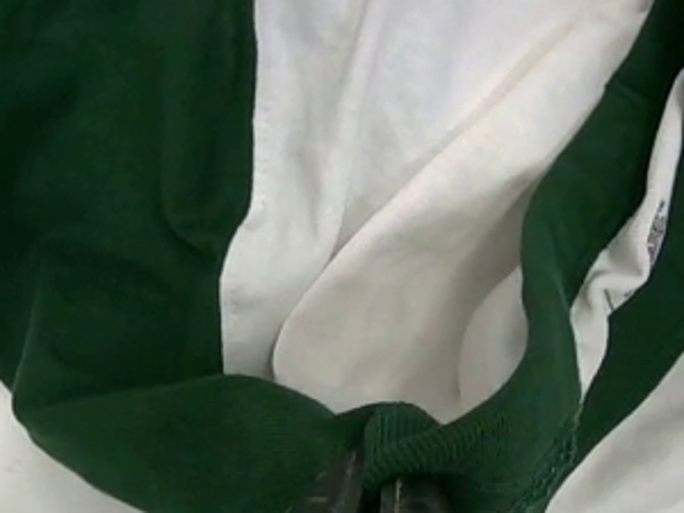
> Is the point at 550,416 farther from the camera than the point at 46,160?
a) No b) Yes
a) No
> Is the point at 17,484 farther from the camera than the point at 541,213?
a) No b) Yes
b) Yes
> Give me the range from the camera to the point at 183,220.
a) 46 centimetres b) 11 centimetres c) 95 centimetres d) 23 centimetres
d) 23 centimetres
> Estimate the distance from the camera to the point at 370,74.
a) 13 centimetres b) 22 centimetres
b) 22 centimetres
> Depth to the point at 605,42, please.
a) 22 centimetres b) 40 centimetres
a) 22 centimetres
